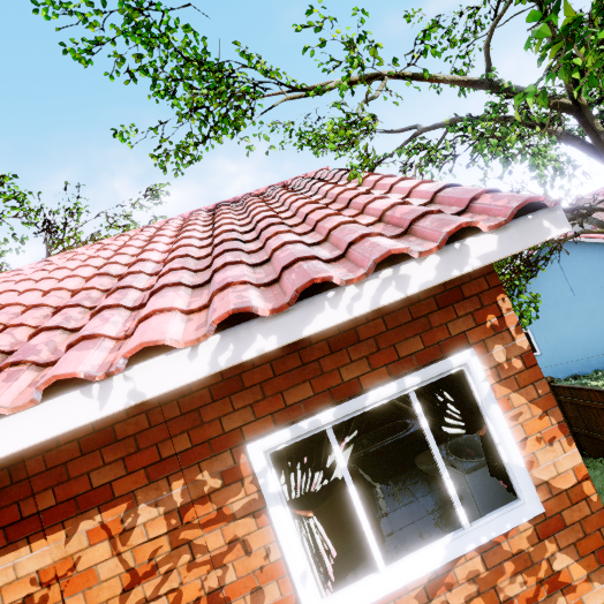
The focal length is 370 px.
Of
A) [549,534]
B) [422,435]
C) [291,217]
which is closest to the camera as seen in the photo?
[549,534]

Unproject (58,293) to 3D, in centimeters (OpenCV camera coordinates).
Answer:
(-274, -11, 439)

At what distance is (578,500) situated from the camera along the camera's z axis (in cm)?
293

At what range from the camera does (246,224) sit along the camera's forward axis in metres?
5.14

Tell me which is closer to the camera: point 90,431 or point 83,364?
point 83,364

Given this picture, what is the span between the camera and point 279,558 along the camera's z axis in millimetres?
2831

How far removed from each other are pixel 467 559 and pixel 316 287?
242 centimetres

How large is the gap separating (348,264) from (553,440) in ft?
7.52

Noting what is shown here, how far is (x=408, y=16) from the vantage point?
1033 cm

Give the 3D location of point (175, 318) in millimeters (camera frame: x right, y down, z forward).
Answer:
(-869, 112, 2643)

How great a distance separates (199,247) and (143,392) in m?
2.63

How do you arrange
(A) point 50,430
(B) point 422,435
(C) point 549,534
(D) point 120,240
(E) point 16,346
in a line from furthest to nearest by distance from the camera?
(D) point 120,240 → (B) point 422,435 → (E) point 16,346 → (C) point 549,534 → (A) point 50,430

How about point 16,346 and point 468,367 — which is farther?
point 16,346

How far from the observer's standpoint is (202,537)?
2.84 metres

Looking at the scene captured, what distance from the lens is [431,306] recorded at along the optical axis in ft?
10.2

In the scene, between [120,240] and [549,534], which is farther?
[120,240]

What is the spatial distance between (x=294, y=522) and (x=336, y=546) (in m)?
1.85

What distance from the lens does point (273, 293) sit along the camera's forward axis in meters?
2.67

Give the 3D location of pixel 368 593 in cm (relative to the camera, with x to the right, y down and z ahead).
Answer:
(50, 216, 279)

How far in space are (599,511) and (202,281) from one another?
3.86 metres

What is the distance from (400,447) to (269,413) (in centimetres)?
423

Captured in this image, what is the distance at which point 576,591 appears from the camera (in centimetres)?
284

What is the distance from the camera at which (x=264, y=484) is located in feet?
9.41
